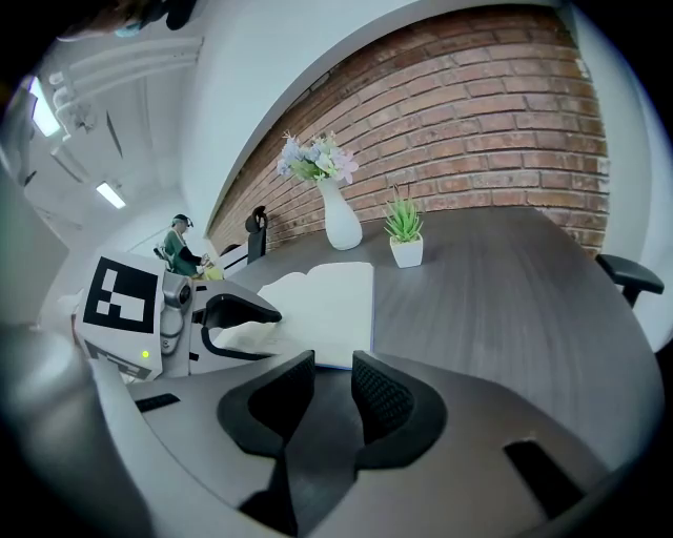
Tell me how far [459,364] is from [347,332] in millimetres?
119

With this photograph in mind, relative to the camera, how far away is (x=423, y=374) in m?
0.07

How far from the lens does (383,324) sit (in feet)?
0.59

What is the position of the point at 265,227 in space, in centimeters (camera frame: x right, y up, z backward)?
(-43.1, 29.3, -94.7)

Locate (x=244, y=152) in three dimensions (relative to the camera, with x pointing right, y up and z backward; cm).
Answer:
(-58.7, 80.0, -82.1)

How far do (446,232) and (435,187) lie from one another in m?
0.27

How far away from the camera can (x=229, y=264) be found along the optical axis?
132.1cm

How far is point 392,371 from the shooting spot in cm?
7.3

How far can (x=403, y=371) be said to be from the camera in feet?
0.23

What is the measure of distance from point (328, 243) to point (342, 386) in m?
0.52

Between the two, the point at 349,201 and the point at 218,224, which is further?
the point at 218,224

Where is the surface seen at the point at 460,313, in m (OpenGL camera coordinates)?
(0.141, -0.045, -0.146)

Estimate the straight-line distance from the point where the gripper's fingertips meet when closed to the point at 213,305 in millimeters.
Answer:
132

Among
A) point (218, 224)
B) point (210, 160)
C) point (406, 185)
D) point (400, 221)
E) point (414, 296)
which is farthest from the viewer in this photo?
point (218, 224)

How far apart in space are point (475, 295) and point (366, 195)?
0.62 metres

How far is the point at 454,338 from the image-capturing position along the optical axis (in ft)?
0.41

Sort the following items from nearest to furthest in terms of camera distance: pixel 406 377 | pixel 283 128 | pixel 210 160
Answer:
1. pixel 406 377
2. pixel 283 128
3. pixel 210 160

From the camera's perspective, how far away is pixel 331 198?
1.347ft

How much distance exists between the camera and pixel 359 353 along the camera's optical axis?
0.10 metres

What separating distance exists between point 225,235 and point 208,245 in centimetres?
158.6

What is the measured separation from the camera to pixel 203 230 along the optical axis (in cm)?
271.0

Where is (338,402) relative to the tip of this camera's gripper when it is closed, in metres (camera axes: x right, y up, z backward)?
(0.011, -0.061, -0.010)

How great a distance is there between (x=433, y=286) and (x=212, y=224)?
3.40m

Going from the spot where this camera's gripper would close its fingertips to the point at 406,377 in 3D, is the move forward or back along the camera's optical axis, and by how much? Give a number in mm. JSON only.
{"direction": "back", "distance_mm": 42}

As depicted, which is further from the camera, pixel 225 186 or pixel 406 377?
pixel 225 186

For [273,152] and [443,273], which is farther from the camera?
[273,152]

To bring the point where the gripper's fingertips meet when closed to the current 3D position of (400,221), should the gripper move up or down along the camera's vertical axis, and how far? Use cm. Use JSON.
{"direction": "up", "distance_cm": 13.8}
